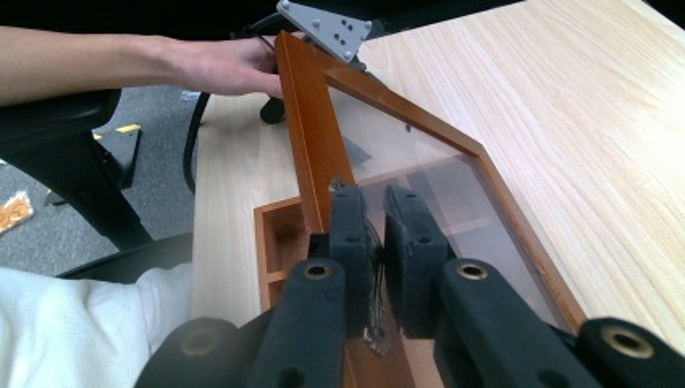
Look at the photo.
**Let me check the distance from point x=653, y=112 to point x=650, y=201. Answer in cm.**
About 11.5 centimetres.

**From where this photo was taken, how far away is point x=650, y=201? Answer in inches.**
Somewhere near 12.1 inches.

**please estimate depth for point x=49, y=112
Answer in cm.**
Roughly 33.9 centimetres from the viewpoint.

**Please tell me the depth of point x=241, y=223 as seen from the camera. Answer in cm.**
Close to 35.6 centimetres.

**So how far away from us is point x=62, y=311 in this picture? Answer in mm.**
The camera is 355 millimetres from point x=62, y=311.

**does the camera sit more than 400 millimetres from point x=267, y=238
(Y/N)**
N

